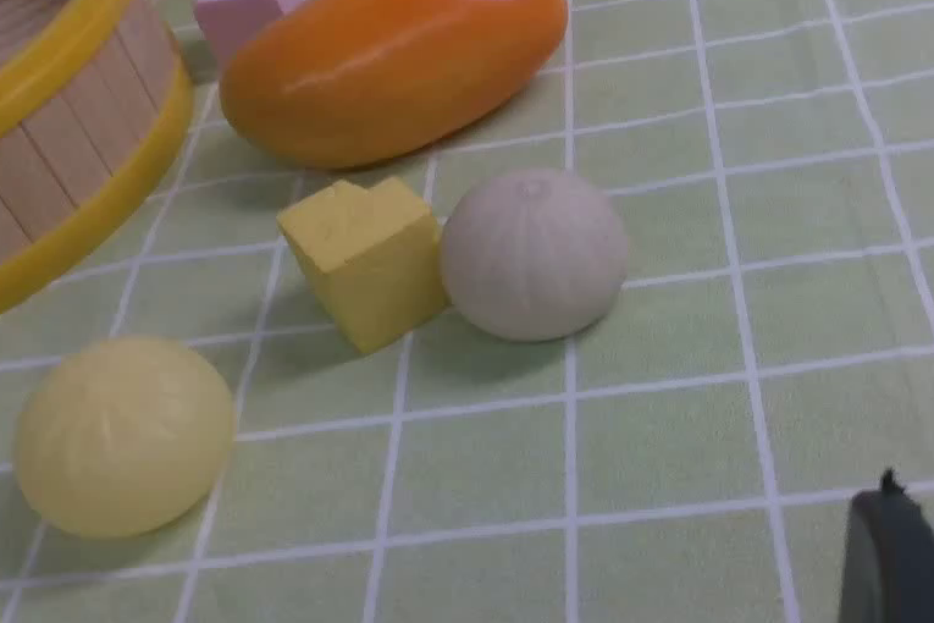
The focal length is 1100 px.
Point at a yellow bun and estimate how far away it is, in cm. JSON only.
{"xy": [125, 433], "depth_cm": 27.0}
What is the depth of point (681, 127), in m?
0.36
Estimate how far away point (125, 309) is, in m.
0.36
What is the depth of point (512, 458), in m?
0.28
